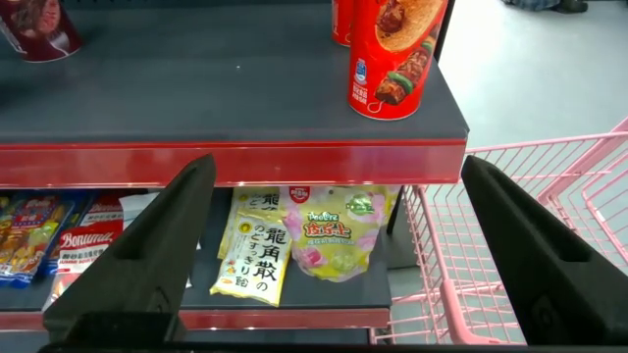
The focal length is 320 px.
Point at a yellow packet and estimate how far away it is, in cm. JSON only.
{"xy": [335, 215], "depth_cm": 52.3}
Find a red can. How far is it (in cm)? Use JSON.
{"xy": [395, 24], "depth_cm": 22.3}
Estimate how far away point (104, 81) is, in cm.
33.1
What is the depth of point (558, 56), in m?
1.952
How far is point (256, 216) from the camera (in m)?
0.683
